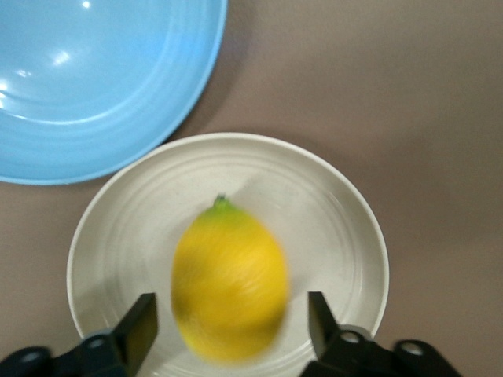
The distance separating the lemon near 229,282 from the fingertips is 1.2 cm.
